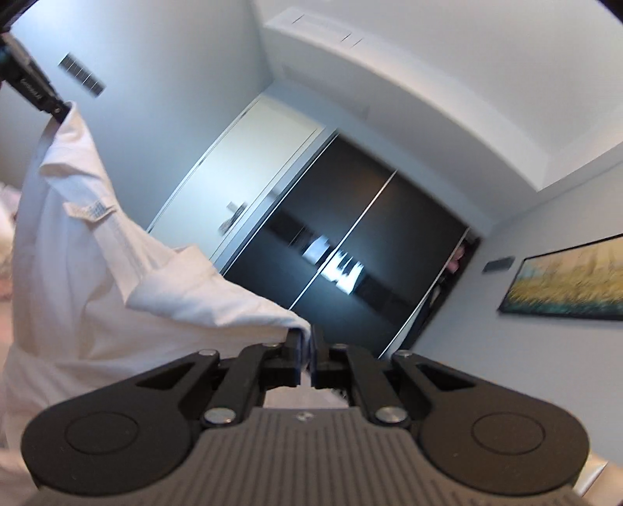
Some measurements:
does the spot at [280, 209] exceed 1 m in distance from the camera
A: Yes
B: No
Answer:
A
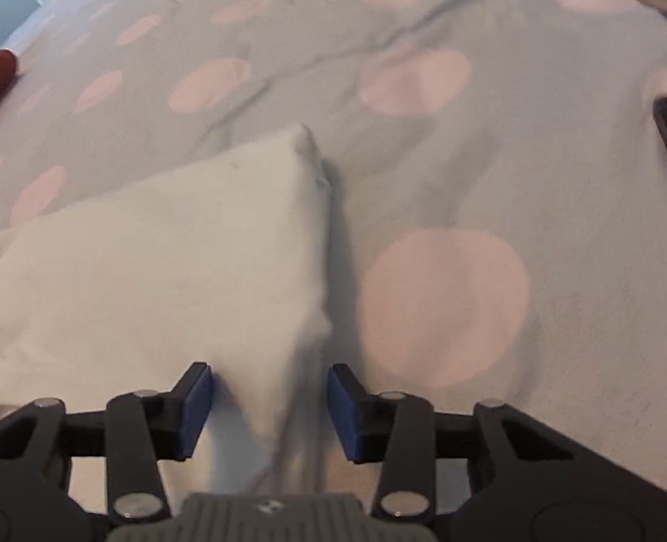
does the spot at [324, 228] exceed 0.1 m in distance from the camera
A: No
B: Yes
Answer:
B
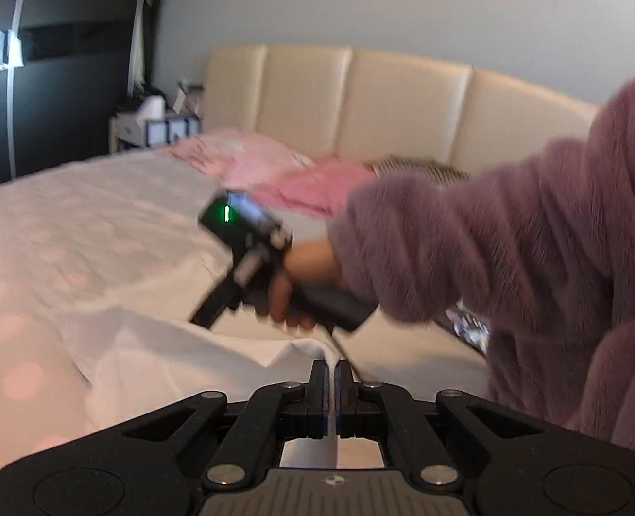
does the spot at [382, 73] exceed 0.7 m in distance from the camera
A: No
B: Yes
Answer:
B
